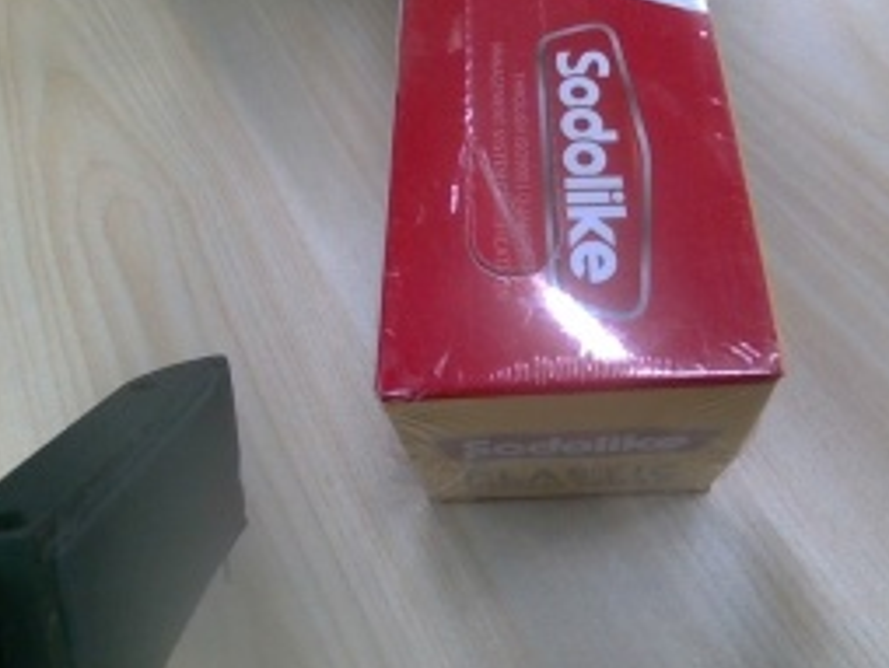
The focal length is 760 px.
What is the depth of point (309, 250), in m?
0.166
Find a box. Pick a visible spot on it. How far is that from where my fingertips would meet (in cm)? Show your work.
Where the fingertips would meet: at (569, 383), depth ≈ 11.2 cm
Box: at (579, 337), depth ≈ 9.5 cm
Forward = object depth - fingertip depth = 9.5 - 11.2 = -1.7 cm
Right of the fingertips ≈ 0.0 cm
Down from the fingertips ≈ -0.7 cm
Straight-line distance = √(forward² + right² + down²) = √((-1.7)² + 0.0² + (-0.7)²) = 1.8 cm
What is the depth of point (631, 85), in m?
0.113
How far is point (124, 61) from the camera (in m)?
0.198
